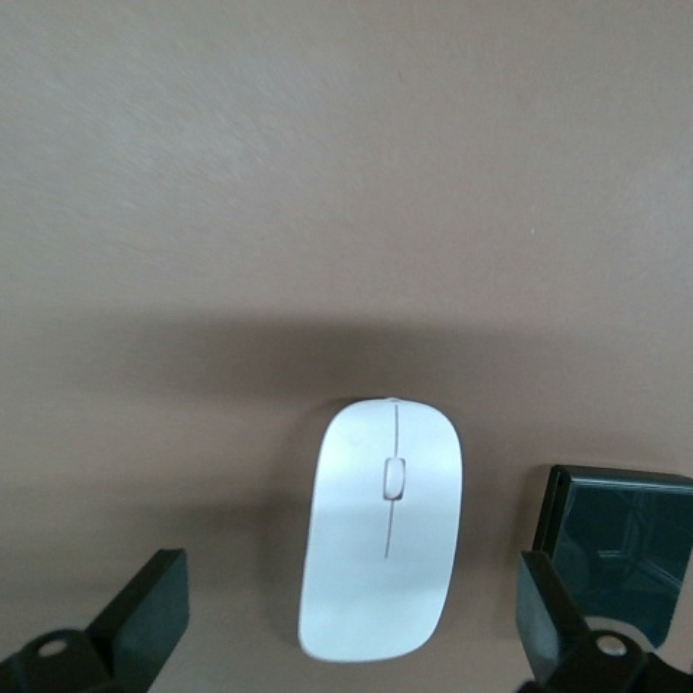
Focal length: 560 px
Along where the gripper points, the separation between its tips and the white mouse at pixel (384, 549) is 1.7 in.
